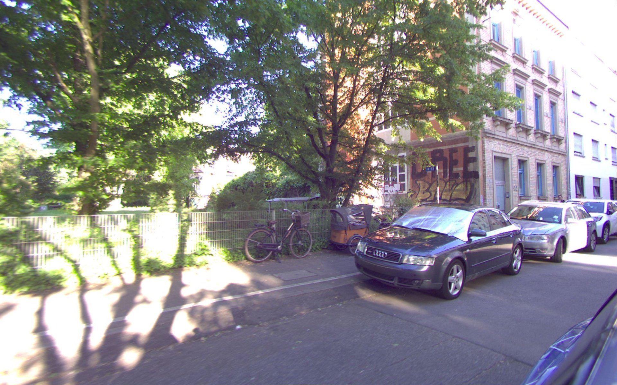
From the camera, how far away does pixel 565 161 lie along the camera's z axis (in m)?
19.2

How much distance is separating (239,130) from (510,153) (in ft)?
41.9

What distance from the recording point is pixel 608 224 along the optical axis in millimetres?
10985

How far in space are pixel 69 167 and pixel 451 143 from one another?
14406 mm

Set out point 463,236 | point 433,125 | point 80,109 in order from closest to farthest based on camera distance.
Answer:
1. point 463,236
2. point 80,109
3. point 433,125

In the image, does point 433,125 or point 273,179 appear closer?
point 433,125

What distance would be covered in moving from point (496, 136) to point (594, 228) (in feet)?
19.8

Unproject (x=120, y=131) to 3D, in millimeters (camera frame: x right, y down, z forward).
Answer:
(-4710, -1408, 8150)

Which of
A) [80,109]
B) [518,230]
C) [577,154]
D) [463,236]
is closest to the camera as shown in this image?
[463,236]

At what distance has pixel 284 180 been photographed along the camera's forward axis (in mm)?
24803

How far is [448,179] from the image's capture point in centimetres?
1489

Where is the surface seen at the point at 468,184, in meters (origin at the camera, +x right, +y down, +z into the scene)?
(7.23, -0.18, 14.09)

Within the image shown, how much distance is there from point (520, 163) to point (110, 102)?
1711cm

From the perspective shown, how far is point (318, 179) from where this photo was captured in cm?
1174

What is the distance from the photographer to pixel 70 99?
7.97 metres

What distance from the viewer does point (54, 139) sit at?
769cm

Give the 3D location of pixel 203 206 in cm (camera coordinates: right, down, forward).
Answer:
(-266, 46, 844)

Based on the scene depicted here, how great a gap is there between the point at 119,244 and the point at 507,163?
53.2ft

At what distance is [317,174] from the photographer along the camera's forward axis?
11.6m

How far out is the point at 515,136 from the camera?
15.2 meters

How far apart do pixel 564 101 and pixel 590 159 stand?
5.59 meters

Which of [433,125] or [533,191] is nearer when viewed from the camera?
[433,125]

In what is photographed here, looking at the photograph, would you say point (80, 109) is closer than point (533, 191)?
Yes
